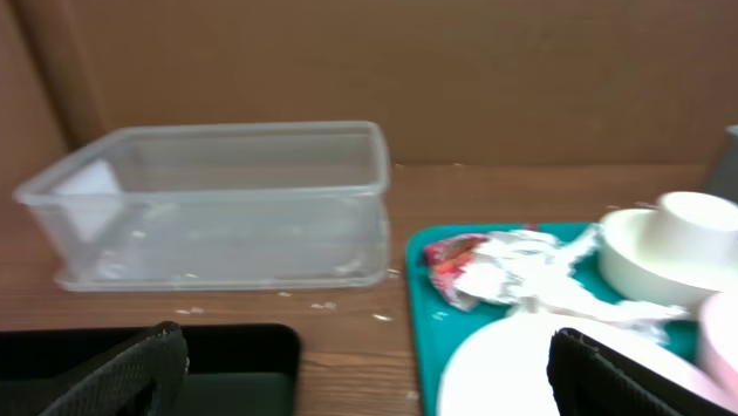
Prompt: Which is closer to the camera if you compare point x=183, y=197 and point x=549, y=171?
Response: Point x=183, y=197

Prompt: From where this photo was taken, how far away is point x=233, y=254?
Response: 35.0 cm

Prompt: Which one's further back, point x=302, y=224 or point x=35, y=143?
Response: Point x=35, y=143

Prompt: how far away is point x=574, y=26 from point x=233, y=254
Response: 51.5 cm

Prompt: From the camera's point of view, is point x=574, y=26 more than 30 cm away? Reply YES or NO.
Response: YES

